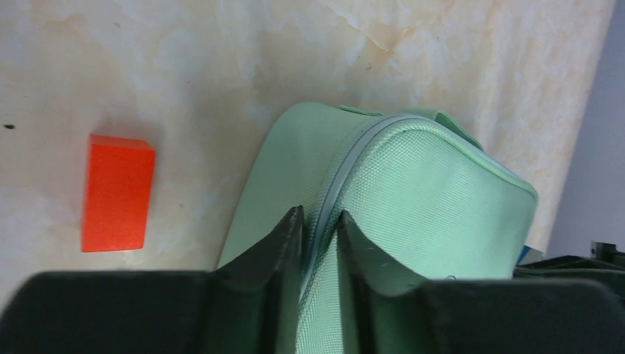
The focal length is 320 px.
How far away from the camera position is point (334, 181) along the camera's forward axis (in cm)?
13.9

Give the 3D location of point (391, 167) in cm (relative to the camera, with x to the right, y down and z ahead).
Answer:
(3.6, -0.5, 15.3)

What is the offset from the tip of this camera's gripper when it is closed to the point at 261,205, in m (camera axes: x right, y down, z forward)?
(-0.034, -0.002, 0.042)

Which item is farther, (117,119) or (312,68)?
(312,68)

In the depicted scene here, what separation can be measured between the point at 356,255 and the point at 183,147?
130 millimetres

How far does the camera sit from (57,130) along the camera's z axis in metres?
0.14

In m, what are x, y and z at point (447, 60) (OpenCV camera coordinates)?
(0.121, -0.109, 0.297)

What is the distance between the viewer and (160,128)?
0.553ft

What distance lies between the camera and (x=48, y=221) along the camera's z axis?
0.495 ft

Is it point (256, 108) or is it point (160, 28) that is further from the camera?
point (256, 108)

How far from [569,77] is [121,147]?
607 millimetres

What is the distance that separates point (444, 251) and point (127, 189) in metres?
0.18

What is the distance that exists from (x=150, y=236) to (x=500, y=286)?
189 mm

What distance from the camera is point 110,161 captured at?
0.14 meters

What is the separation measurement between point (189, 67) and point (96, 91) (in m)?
0.04

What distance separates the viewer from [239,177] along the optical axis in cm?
20.5

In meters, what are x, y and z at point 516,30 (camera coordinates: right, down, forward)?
(0.224, -0.165, 0.356)

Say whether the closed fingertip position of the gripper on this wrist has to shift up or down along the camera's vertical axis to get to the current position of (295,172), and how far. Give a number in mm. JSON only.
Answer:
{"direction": "up", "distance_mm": 22}

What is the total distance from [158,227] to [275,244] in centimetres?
11.4

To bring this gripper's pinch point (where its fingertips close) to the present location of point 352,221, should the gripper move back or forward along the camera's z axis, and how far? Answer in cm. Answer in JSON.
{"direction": "back", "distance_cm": 2.6}

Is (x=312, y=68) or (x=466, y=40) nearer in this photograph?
(x=312, y=68)

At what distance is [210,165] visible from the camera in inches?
7.52

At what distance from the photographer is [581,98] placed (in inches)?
21.50

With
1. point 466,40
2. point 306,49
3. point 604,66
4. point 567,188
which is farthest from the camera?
point 567,188

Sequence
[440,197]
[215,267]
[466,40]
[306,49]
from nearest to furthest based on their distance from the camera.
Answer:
[215,267], [440,197], [306,49], [466,40]

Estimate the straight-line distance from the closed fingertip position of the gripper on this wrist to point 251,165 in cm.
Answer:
7.7

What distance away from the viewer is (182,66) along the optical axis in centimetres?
16.7
